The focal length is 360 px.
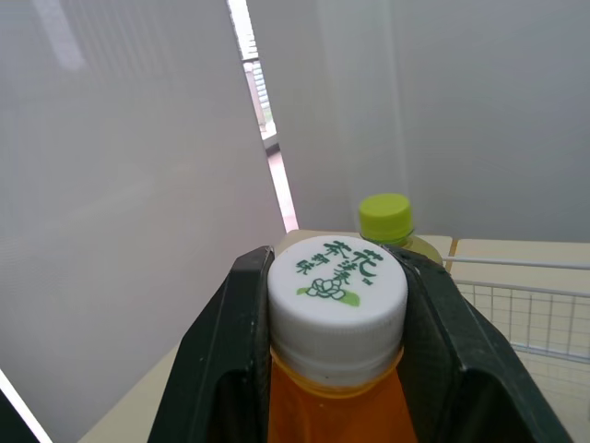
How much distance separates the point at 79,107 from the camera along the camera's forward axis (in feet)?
1.78

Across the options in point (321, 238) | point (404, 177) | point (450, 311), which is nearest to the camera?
point (450, 311)

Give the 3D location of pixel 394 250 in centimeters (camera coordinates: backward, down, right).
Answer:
(-8.9, 0.7, 2.4)

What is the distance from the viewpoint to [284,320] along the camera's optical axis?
2.87 inches

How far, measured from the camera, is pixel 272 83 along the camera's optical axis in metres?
0.89

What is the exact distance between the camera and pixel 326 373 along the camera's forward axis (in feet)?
0.24

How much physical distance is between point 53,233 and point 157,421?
582mm

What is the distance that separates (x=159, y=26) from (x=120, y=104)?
0.17 meters

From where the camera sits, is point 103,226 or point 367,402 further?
point 103,226

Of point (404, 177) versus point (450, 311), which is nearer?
point (450, 311)

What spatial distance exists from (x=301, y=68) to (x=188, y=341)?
84.9cm

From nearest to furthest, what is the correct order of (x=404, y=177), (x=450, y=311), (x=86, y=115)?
(x=450, y=311) → (x=86, y=115) → (x=404, y=177)

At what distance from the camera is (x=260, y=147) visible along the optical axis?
884 millimetres

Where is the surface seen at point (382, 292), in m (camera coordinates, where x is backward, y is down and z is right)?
(-0.073, 0.014, 0.017)

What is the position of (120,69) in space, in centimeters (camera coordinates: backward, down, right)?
(-59.0, -24.8, -29.0)

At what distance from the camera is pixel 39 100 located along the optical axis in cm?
50.0

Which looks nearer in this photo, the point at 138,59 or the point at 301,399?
the point at 301,399

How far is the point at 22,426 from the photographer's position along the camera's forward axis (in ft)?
1.68

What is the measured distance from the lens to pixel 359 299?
2.83 inches

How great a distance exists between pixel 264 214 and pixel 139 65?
431 millimetres

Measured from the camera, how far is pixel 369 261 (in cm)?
8.3

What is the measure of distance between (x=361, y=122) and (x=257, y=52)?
0.30m

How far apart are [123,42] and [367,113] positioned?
0.52 m
